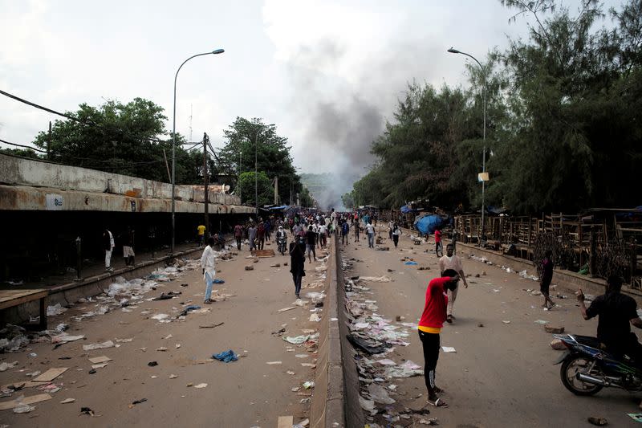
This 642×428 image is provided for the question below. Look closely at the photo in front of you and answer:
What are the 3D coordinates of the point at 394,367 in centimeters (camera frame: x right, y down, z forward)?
(102, 213, 616)

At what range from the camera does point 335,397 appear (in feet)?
14.6

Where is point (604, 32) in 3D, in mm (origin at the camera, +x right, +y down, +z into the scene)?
(11121, -7110, 17391)

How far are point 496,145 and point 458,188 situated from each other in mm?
12370

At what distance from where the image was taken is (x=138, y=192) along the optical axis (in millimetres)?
19406

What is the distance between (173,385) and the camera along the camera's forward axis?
5.52 metres

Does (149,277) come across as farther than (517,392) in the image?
Yes

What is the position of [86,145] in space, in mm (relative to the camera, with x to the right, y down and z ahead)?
(-16660, -4841, 31484)

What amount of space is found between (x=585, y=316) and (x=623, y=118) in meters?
12.1

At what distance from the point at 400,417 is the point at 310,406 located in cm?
99

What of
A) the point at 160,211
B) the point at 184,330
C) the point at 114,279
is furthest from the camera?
the point at 160,211

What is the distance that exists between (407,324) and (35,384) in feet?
19.6

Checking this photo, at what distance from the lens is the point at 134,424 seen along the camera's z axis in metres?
4.45

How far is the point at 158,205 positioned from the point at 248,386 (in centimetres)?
1515

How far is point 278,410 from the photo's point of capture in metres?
4.76

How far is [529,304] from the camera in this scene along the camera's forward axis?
1038 centimetres

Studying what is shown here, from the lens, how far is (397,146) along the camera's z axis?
3919 cm

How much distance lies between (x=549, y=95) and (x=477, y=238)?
13.0 metres

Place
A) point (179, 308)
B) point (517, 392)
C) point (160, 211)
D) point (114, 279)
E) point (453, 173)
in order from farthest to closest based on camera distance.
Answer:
point (453, 173), point (160, 211), point (114, 279), point (179, 308), point (517, 392)

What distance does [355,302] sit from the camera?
10836 mm

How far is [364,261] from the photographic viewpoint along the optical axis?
19.7m

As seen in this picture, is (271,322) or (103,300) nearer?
(271,322)

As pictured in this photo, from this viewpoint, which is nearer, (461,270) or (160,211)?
(461,270)
